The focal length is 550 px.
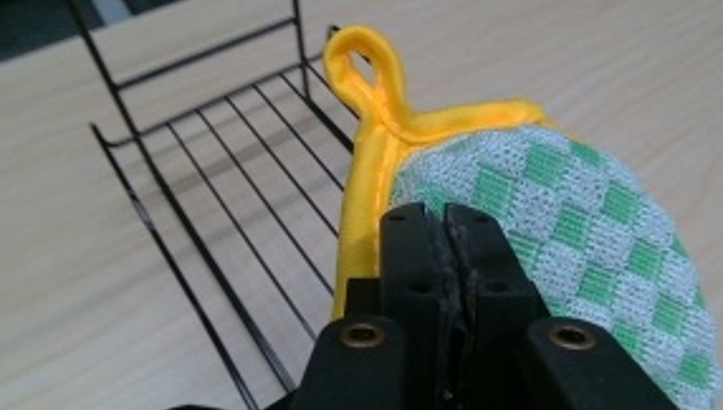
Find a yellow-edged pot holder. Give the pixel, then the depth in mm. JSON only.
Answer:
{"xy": [559, 234], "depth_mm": 138}

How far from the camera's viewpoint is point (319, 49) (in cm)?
39.1

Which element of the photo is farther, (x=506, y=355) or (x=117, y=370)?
(x=117, y=370)

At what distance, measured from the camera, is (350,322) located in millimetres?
75

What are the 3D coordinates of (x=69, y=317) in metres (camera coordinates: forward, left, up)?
(0.274, 0.143, -0.055)

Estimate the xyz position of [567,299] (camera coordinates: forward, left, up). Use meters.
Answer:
(0.134, -0.052, -0.024)

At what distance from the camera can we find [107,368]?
10.15 inches

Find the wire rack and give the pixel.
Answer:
(218,173)

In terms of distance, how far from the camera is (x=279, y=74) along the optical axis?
32.5 centimetres

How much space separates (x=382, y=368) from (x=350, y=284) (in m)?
0.028

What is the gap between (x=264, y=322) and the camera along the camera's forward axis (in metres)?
0.269

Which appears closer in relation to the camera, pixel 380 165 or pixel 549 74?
pixel 380 165

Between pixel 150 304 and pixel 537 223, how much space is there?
21.0 centimetres

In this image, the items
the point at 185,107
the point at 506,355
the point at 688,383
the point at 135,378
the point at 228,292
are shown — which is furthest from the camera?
the point at 185,107

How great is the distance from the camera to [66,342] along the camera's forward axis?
0.872ft

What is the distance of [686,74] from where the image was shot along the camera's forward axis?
36.8 cm

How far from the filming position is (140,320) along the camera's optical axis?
0.892ft

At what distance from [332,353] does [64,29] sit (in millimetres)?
1663

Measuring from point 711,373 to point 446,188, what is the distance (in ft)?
0.281
